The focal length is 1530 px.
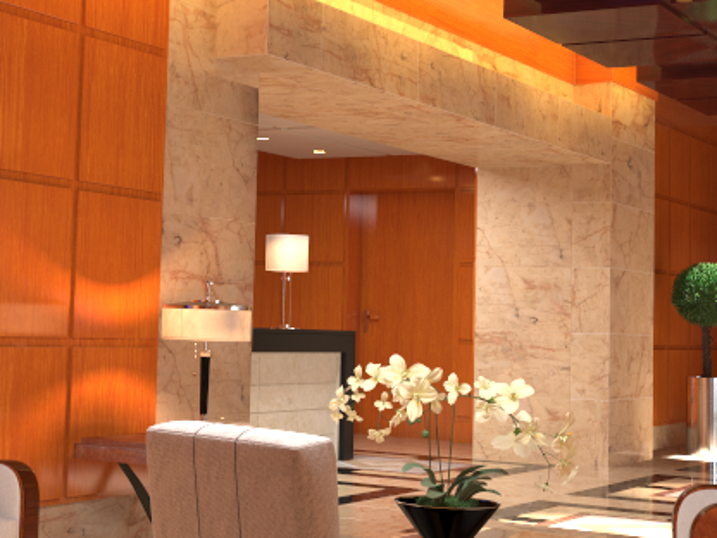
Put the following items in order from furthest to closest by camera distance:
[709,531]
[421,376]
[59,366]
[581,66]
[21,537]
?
[581,66] > [59,366] > [21,537] > [709,531] > [421,376]

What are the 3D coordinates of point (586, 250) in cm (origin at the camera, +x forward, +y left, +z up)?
(1427, -207, 17)

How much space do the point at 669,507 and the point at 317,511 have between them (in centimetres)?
822

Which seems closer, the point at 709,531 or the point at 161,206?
the point at 709,531

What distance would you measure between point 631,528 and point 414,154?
21.3 ft

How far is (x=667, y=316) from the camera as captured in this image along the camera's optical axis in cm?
1688

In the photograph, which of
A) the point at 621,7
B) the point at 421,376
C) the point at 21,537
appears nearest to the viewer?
the point at 421,376

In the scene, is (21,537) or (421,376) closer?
(421,376)

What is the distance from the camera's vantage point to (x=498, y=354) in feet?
48.0

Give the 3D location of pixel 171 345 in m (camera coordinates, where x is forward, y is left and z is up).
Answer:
(8.53, 1.05, -0.43)

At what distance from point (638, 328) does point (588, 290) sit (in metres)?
0.94

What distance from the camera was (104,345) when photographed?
26.0 feet

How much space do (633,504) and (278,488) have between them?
8.29 m

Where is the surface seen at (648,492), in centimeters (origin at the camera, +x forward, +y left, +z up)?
(1204, -219, -169)

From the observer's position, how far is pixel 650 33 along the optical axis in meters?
10.8

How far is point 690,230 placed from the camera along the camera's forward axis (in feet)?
58.0

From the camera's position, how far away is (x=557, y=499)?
1127cm

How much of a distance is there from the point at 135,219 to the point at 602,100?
23.4ft

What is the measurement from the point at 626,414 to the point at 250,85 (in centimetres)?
662

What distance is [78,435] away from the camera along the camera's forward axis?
7711 mm

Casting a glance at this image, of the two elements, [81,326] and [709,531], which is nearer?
[709,531]

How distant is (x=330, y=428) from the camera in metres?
13.6

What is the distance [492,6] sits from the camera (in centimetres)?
1260
